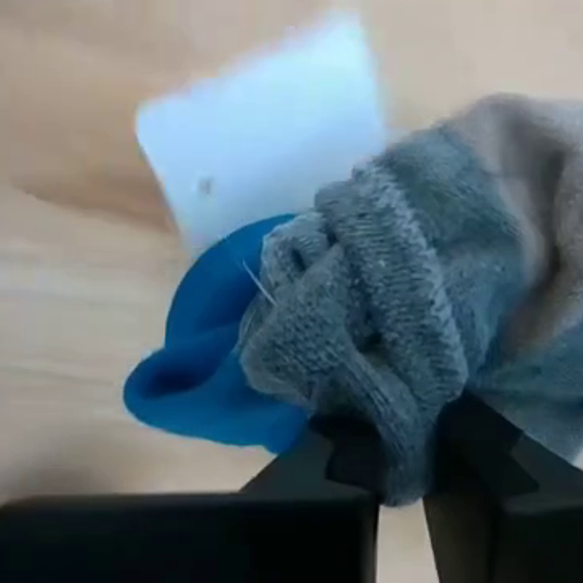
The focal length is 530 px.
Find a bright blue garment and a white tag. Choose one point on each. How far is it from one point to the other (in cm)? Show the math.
Bright blue garment: at (196, 402), depth ≈ 10.8 cm
White tag: at (266, 131), depth ≈ 11.8 cm
Offset in the image plane ≈ 6.0 cm
Depth offset = 11.8 - 10.8 = 1.0 cm
Straight-line distance = sqrt(offset in the image plane^2 + depth offset^2) = sqrt(6.0^2 + 1.0^2) = 6.1 cm
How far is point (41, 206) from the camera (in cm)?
12.1
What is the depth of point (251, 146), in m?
0.119
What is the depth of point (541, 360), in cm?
9.8
